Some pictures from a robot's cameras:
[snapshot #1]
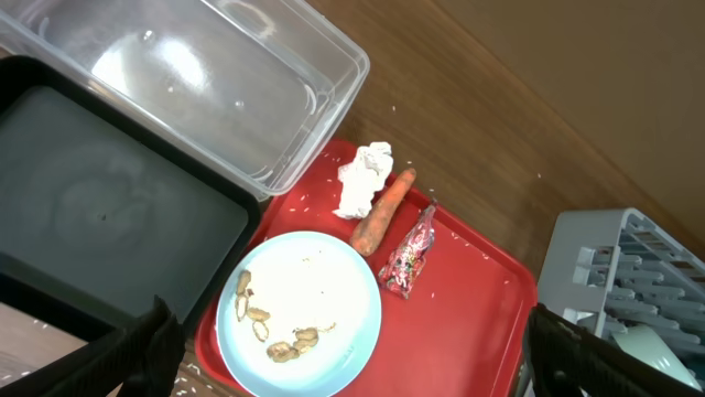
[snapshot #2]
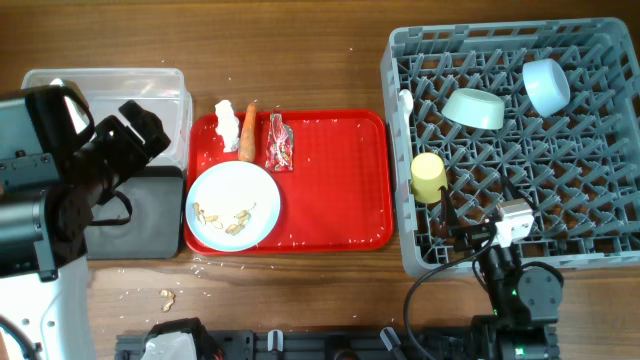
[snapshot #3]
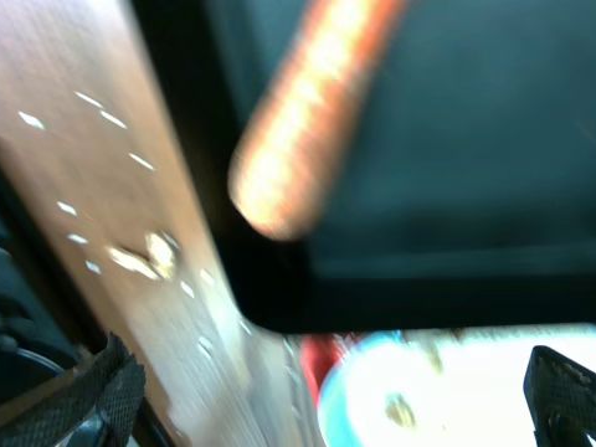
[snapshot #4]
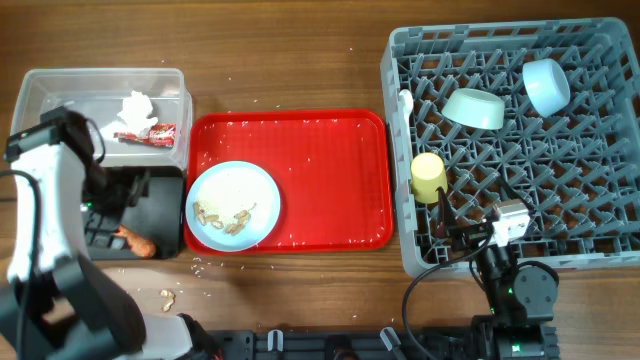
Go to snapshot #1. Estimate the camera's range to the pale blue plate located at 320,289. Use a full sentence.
The pale blue plate located at 320,289 is at a depth of 41.9 cm.
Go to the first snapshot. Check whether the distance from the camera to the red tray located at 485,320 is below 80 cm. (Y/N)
Y
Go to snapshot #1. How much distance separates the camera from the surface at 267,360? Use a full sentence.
The estimated depth of the surface at 267,360 from the camera is 38.6 cm.
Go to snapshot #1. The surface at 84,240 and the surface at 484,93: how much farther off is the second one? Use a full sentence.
Relative to the camera, the surface at 484,93 is deeper than the surface at 84,240 by 22.7 cm.
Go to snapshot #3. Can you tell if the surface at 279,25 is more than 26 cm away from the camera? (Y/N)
N
